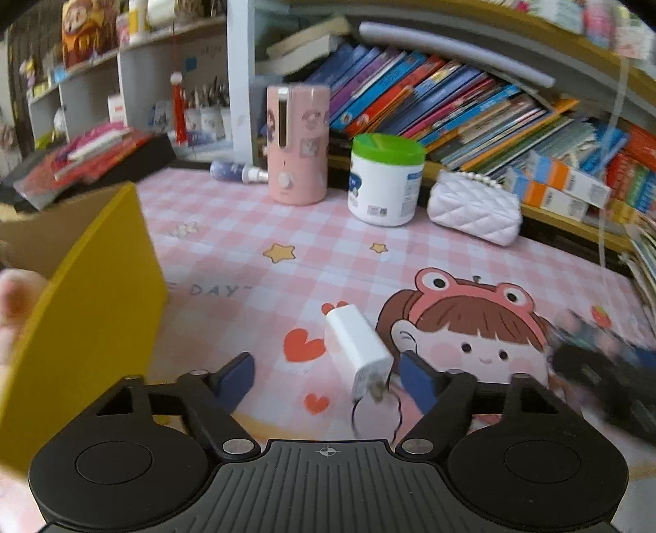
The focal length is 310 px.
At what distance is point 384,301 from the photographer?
28.6 cm

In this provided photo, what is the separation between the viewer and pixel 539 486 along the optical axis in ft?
0.129

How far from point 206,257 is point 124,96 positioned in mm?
628

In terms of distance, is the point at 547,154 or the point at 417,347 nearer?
the point at 417,347

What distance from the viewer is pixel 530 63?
333 millimetres

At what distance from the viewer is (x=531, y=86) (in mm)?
336

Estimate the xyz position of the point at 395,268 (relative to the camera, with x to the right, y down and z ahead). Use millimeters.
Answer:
(71, -15, 326)

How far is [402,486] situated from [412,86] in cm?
52.1

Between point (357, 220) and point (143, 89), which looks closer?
point (357, 220)

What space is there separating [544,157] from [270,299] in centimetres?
44.5

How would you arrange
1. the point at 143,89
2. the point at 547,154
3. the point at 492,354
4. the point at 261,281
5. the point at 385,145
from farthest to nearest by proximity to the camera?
the point at 143,89 → the point at 547,154 → the point at 385,145 → the point at 261,281 → the point at 492,354

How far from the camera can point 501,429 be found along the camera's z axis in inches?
2.36

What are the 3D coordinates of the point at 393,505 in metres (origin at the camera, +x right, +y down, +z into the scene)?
(0.011, 0.040, 0.043)

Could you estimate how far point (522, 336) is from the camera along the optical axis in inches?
10.09

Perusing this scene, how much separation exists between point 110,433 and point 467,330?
0.906 feet

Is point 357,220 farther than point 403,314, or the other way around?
point 357,220

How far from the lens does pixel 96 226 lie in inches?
5.96

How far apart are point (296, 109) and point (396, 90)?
20.3cm

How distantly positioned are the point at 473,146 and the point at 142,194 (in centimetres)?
58.1

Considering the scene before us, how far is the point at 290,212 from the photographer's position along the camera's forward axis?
0.407m

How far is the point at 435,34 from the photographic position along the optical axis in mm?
364

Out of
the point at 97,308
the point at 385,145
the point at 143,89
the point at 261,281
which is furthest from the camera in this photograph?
the point at 143,89

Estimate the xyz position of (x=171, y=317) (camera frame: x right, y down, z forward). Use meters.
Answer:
(-0.147, 0.032, 0.256)
